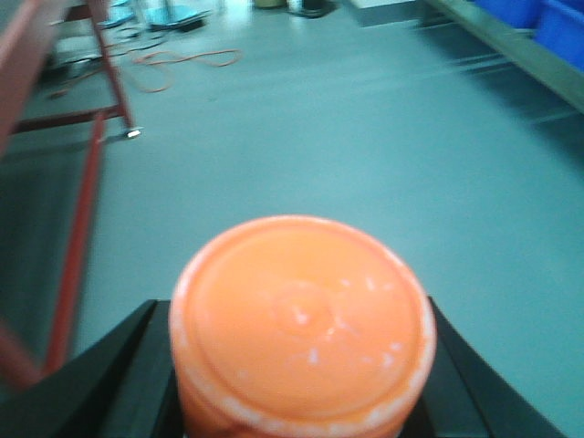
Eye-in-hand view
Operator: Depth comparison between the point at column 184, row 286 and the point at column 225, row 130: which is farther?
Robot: the point at column 225, row 130
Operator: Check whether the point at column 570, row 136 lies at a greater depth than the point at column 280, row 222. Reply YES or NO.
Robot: YES
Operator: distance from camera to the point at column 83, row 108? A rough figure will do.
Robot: I'd estimate 2.2 metres.
